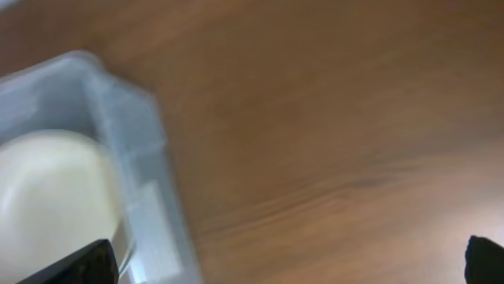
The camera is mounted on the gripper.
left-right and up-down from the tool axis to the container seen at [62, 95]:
248 millimetres left and 53 millimetres down
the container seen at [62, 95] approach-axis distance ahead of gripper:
295 millimetres
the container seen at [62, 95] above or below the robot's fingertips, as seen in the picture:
above
